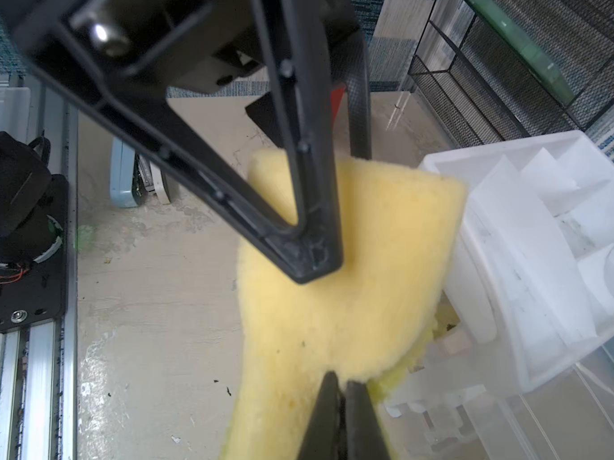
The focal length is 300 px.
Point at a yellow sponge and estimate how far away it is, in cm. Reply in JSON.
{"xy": [359, 289], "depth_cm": 10.1}
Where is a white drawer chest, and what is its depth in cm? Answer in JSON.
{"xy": [546, 257], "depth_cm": 26.6}
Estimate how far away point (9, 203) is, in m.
0.291
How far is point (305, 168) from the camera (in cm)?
8.4
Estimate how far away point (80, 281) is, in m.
0.374
